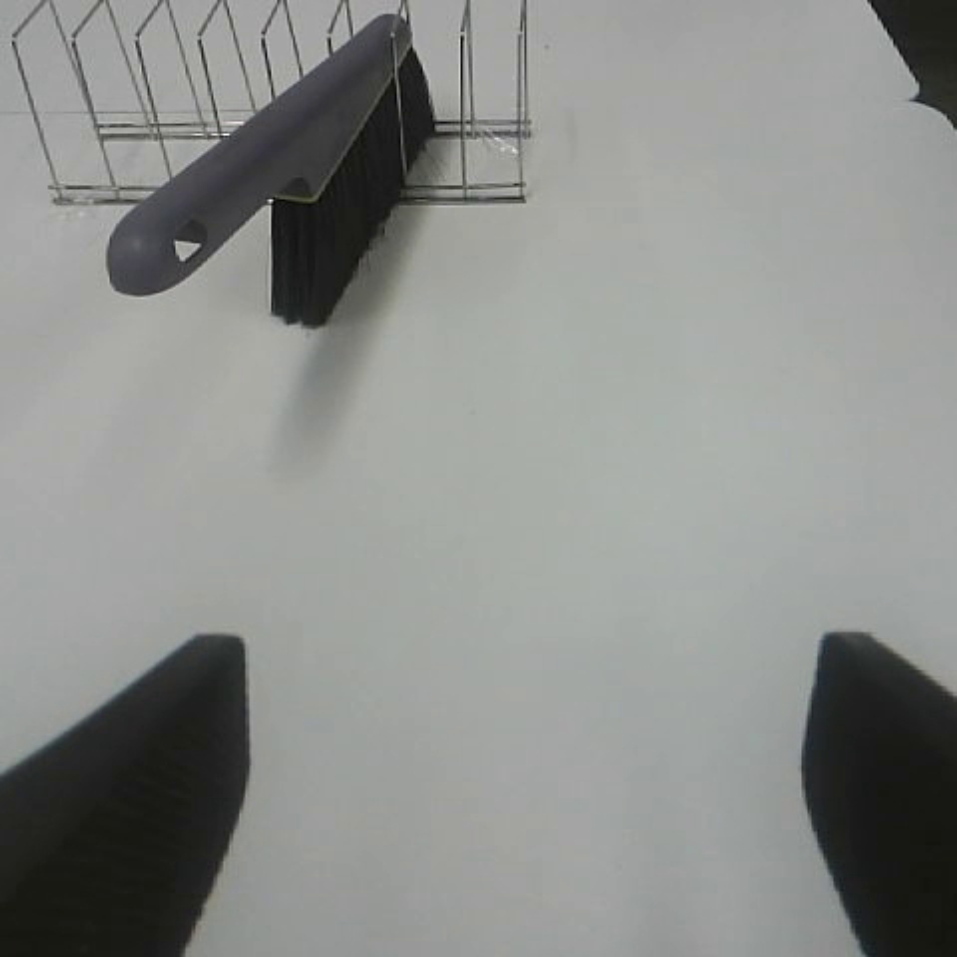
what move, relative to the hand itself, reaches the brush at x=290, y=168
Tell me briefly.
Should be 102 mm to the left, 26 mm up and 383 mm forward.
